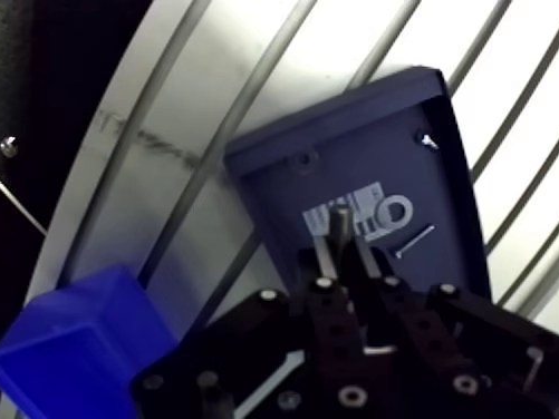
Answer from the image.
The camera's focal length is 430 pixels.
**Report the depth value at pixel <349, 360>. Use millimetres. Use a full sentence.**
The distance from the camera to pixel <349, 360> is 95 mm.

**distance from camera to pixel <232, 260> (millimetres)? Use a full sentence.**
The range from the camera to pixel <232, 260> is 275 mm.

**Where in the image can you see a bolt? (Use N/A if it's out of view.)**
<337, 225>

